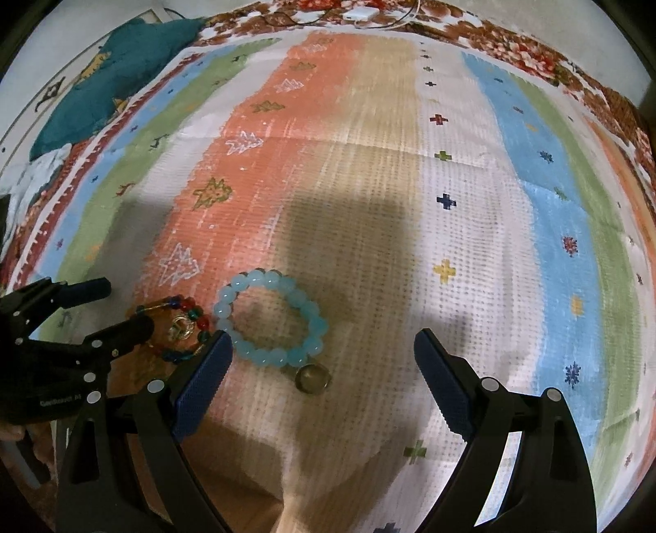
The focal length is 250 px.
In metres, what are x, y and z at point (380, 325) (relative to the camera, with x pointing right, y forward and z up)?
(0.032, 0.146, -0.034)

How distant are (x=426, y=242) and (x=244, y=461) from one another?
18.9 cm

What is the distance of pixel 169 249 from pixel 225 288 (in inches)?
2.71

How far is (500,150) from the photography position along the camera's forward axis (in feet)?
0.65

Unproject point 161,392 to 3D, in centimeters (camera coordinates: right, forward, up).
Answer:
(-5.4, 6.2, -4.1)

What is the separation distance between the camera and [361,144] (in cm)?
20.7

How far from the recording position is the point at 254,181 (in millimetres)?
198

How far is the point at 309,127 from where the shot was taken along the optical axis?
8.74 inches

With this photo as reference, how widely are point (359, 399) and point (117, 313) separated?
203 mm

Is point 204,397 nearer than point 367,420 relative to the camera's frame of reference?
Yes

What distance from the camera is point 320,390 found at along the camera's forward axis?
0.13 m

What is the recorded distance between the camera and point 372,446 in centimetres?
11.6

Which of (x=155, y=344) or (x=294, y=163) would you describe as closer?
(x=155, y=344)

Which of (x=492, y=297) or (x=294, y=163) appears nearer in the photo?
(x=492, y=297)

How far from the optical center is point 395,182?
18.6 centimetres

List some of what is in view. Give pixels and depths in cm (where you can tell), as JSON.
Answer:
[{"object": "teal cloth", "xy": [111, 78]}, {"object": "striped patterned cloth", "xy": [472, 230], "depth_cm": 16.5}, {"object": "gold ring", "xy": [313, 379]}]

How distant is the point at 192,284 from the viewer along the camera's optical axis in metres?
0.16

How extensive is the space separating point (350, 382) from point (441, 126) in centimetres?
25.2
